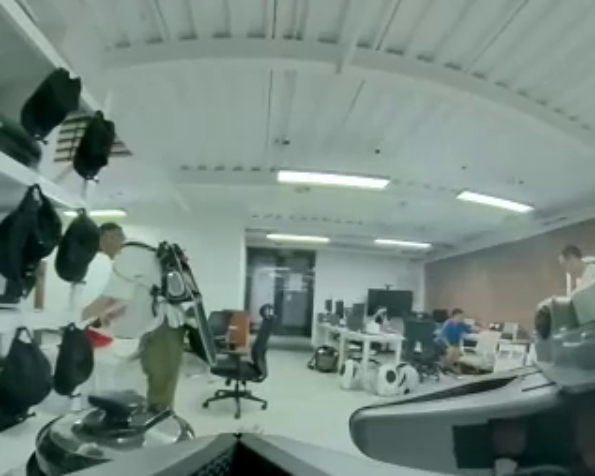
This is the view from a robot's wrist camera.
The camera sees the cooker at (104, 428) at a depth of 284 millimeters.
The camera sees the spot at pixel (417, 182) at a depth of 4035 millimeters.
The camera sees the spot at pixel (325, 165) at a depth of 3692 millimeters.
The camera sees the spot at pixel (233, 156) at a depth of 3407 millimeters.
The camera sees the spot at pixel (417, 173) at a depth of 3763 millimeters.
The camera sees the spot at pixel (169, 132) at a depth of 2809 millimeters.
